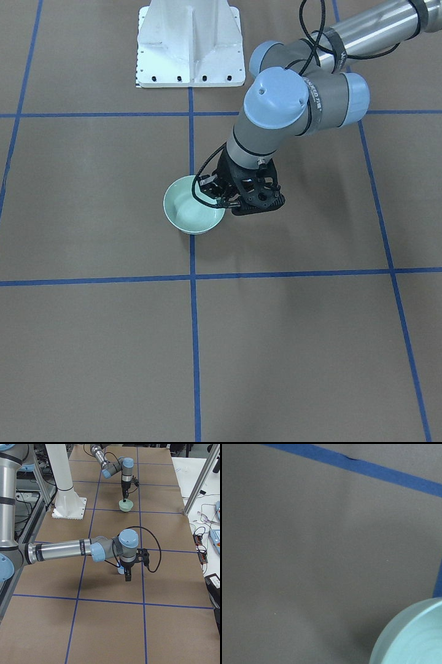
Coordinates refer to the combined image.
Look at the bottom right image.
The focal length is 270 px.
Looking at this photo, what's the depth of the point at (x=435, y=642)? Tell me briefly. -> Measured from the camera, the point at (x=435, y=642) is 0.196 meters away.
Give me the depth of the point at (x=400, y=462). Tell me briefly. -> Looking through the camera, the point at (x=400, y=462) is about 0.198 meters away.
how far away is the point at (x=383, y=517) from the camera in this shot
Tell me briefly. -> The camera sees the point at (x=383, y=517) at a depth of 0.201 meters.
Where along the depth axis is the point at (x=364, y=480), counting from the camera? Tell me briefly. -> In camera coordinates, the point at (x=364, y=480) has a depth of 0.196 meters.
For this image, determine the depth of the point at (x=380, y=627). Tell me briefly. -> In this image, the depth of the point at (x=380, y=627) is roughly 0.210 meters.
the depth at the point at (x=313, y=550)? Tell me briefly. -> The point at (x=313, y=550) is at a depth of 0.198 meters.
